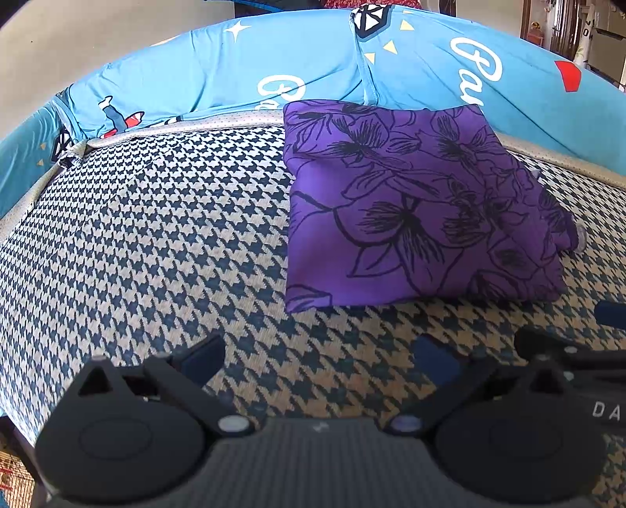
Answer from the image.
Q: is the spot at [445, 322] behind the woven houndstooth bedcover seen at [156, 235] depth-wise
Return a boolean.
A: False
Q: please estimate depth for the spot at [465, 160]
I need it in cm. Round it. Answer in a sentence.
A: From the viewpoint of this photo, the spot at [465, 160] is 26 centimeters away.
Q: Find out if the spot at [285, 415] is farther than 11 centimeters from the camera
Return a boolean.
A: True
Q: Okay, the spot at [569, 297] versus the spot at [274, 80]: which one's closer to the camera? Answer in a sentence.
A: For the spot at [569, 297] versus the spot at [274, 80], closer to the camera is the spot at [569, 297].
Q: What is the distance between the camera and the spot at [348, 325] in cm? Round it. Answer in a sentence.
A: In this image, the depth of the spot at [348, 325] is roughly 21 centimeters.
Q: Between the spot at [374, 145] and the woven houndstooth bedcover seen at [156, 235], what's the distance in cm? Round it. Answer in a sentence.
A: The spot at [374, 145] and the woven houndstooth bedcover seen at [156, 235] sit about 25 centimeters from each other.
Q: Let me check the distance from the spot at [445, 322] to the spot at [465, 160]. I need it in cm. Round it. Answer in a sentence.
A: The distance separating the spot at [445, 322] and the spot at [465, 160] is roughly 17 centimeters.
